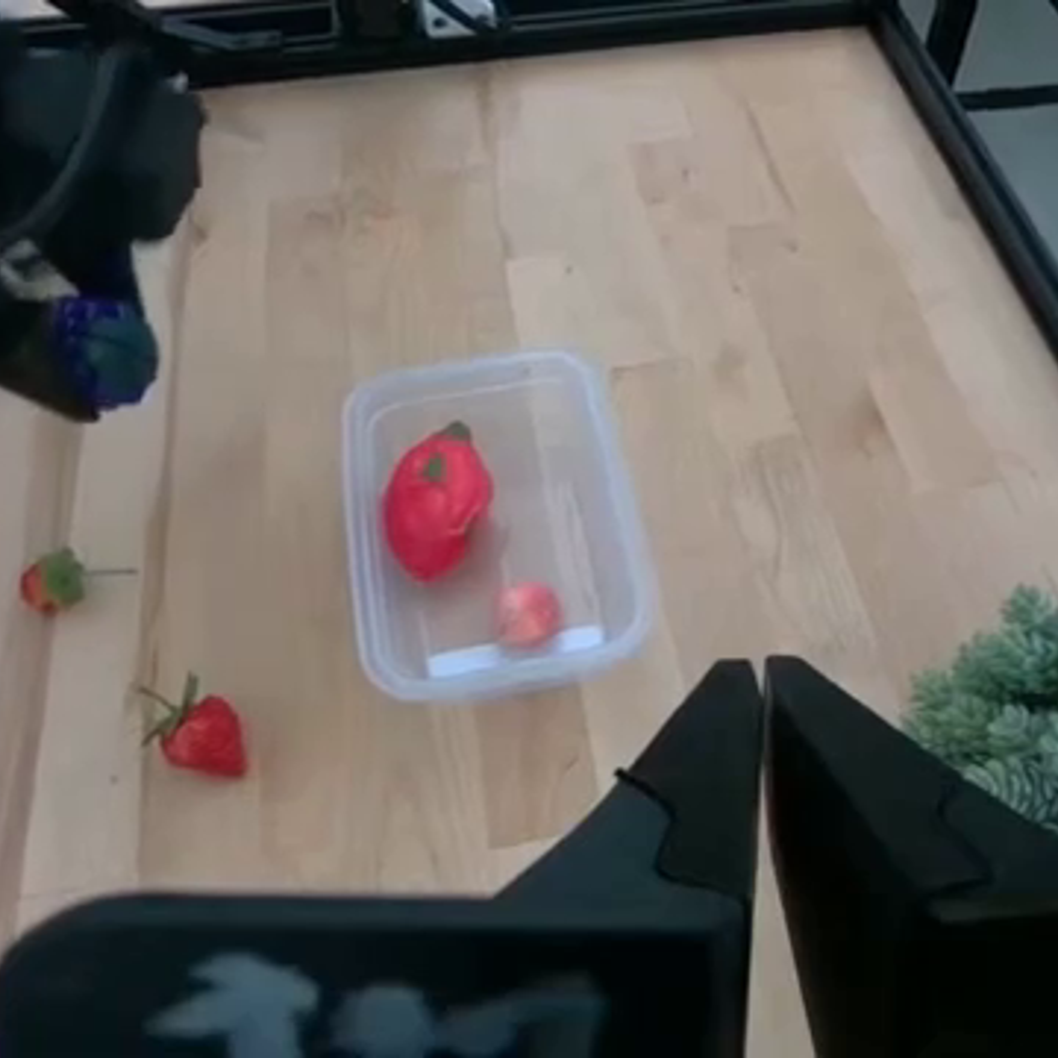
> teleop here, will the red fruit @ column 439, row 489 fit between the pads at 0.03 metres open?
no
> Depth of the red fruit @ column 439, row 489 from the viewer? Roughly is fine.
43 centimetres
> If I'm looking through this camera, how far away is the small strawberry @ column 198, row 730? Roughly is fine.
39 centimetres
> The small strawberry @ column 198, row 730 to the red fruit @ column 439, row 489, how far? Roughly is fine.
14 centimetres
